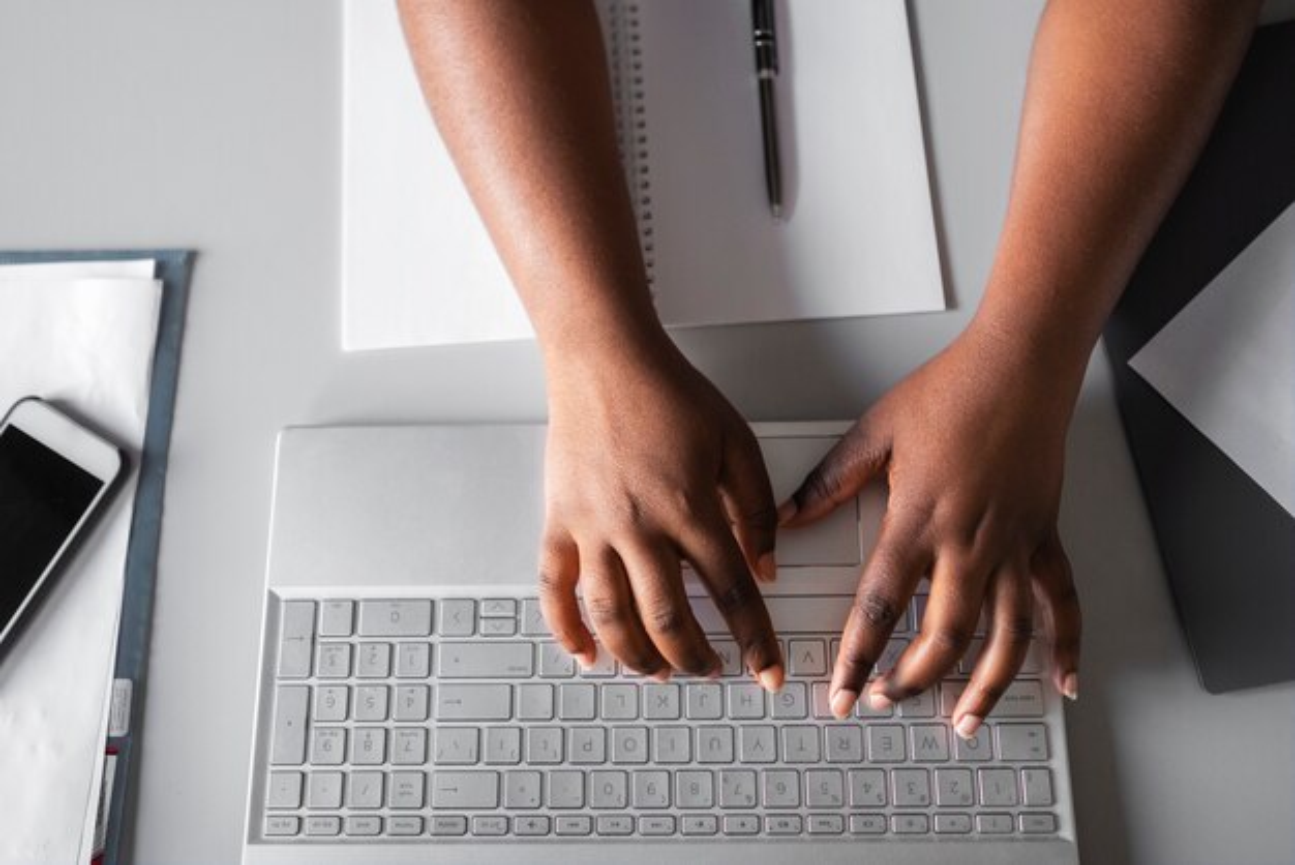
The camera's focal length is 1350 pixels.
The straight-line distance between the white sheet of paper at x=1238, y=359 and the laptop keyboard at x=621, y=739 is 12.9 inches.
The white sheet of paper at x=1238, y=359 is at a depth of 24.3 inches.
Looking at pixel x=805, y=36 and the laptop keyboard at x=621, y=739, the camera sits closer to the laptop keyboard at x=621, y=739.
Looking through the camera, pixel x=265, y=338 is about 25.7 inches away.
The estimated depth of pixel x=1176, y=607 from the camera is 23.8 inches.
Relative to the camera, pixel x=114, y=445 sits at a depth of 24.9 inches.
